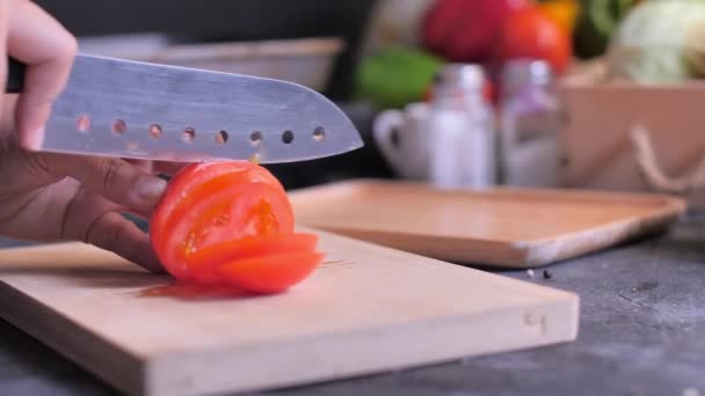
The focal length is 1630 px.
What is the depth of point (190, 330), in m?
0.751
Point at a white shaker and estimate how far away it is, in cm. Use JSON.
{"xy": [460, 130], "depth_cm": 126.8}
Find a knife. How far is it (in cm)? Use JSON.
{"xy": [187, 116], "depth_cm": 83.6}
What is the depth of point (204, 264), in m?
0.813
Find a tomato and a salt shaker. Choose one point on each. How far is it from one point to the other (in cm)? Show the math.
Tomato: pixel (226, 222), depth: about 82.0 cm
Salt shaker: pixel (529, 125), depth: about 131.3 cm
Offset in the image plane: about 21.8 cm
Depth offset = 131.3 - 82.0 = 49.3 cm
Total distance = sqrt(offset in the image plane^2 + depth offset^2) = sqrt(21.8^2 + 49.3^2) = 53.9 cm
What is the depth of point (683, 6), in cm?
125.7
